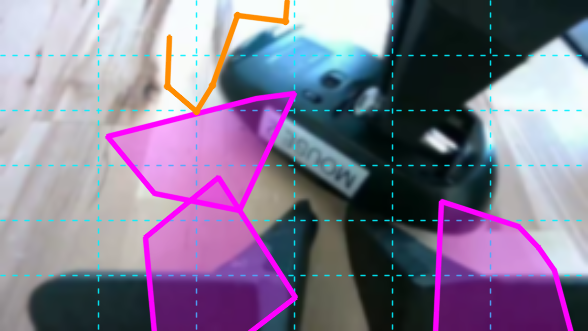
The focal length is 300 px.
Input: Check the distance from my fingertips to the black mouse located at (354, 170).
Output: It's 2.5 cm.
